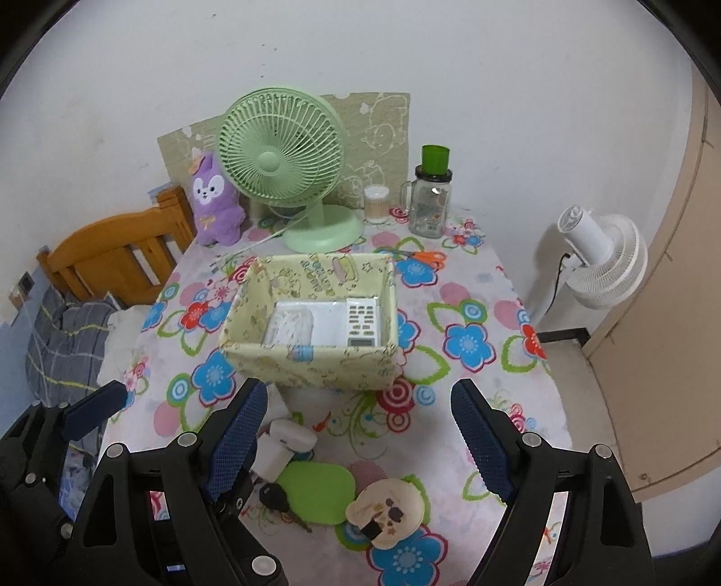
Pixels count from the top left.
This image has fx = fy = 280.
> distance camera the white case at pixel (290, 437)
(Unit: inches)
It's 10.5 in away.
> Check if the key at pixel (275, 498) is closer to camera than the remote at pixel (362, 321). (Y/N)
Y
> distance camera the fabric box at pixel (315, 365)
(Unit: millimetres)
It's 288 mm away.
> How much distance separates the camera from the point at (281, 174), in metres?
0.372 m, roughly.
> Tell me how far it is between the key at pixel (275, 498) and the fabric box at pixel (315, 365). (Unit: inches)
I'd say 6.3 in.
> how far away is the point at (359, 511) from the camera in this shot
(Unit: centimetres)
It's roughly 23.3 cm from the lens.
